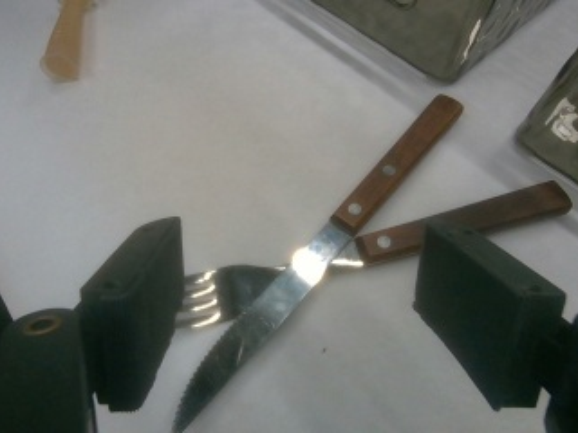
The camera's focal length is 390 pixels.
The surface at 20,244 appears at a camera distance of 0.185 m.
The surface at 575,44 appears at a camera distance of 0.241 m.
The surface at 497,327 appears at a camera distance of 0.075 m.
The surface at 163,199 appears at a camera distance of 0.195 m.
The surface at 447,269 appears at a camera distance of 0.090 m.
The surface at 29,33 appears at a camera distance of 0.254 m.
